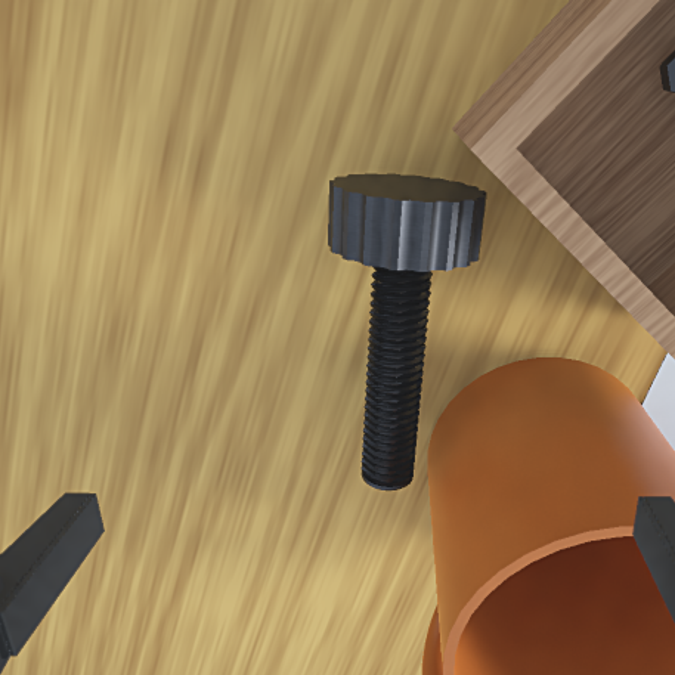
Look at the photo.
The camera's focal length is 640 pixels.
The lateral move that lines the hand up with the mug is 4.1cm right.
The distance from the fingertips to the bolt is 8.1cm.
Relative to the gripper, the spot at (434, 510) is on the right.
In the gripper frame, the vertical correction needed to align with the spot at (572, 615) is 10.5cm down.
